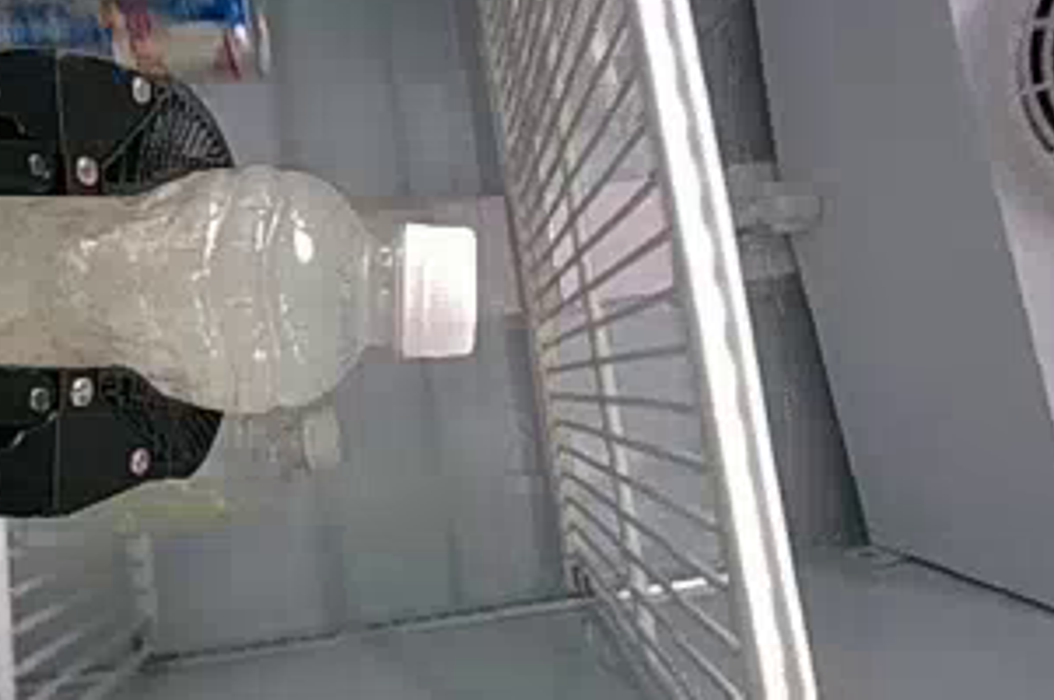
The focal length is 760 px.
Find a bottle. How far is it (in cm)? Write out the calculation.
Pixel: (222, 285)
Opposite edges: (159, 190), (159, 386)
Size in pixels = 386 - 190 = 196 px
Real size ≈ 3.8 cm
Distance from the camera = focal length * real size / size in pixels = 760 * 3.8 / 196 = 14.7 cm
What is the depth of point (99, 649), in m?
0.447
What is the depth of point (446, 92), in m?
0.566
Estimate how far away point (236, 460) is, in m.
0.358
